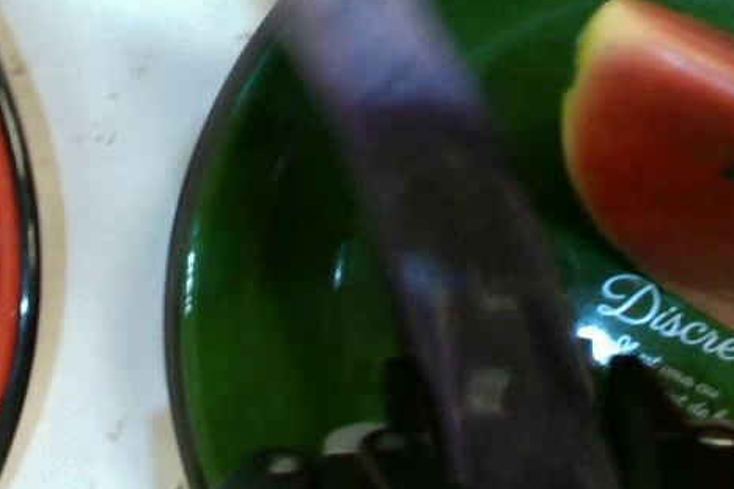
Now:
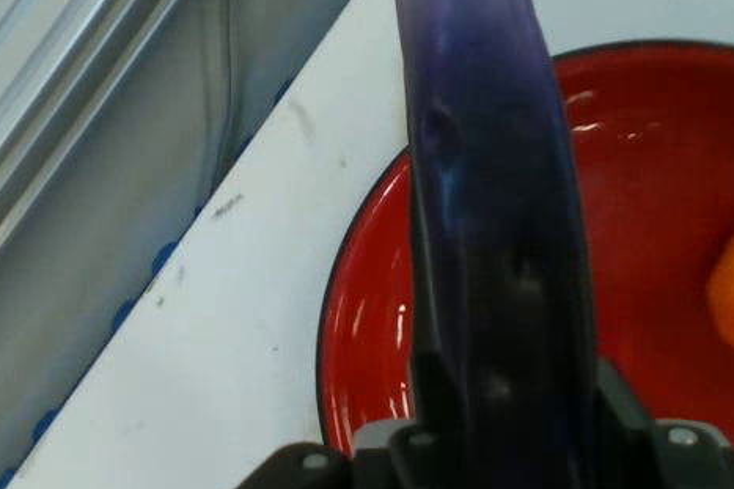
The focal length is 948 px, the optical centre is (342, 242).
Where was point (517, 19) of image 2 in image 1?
moved
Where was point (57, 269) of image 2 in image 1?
out of view
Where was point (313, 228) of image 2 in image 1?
out of view
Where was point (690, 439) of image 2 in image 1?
on the gripper
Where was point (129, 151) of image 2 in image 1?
out of view
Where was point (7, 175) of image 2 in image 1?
out of view
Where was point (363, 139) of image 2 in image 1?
out of view
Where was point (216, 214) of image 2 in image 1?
out of view
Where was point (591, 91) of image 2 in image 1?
out of view
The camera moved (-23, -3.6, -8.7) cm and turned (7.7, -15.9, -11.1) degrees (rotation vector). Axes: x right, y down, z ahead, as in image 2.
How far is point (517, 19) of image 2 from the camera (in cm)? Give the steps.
Same point in image 1: it moved, so can't triangulate
Estimated depth ≈ 15.6 cm
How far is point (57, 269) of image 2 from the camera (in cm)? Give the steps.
Same point in image 1: out of view, so can't triangulate
Estimated depth ≈ 65.9 cm
